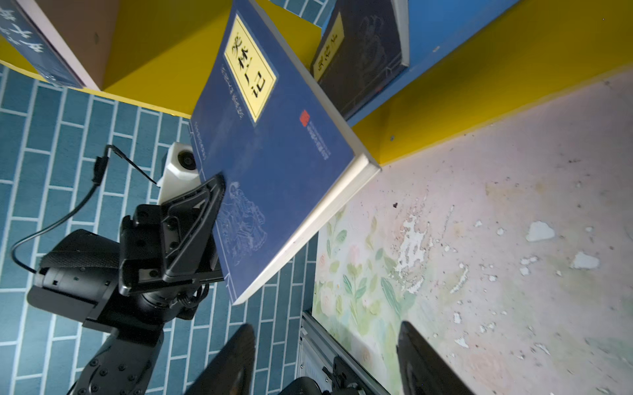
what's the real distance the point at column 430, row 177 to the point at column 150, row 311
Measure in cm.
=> 36.1 centimetres
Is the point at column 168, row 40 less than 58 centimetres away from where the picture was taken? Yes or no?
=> Yes
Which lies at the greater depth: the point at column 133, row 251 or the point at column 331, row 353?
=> The point at column 331, row 353
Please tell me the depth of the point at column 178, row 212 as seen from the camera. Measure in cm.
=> 18.1 centimetres
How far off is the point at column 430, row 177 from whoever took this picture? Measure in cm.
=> 32.3 centimetres
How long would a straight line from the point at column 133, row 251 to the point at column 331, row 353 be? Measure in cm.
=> 46.1 centimetres
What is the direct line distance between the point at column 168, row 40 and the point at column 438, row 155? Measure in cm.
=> 37.7 centimetres
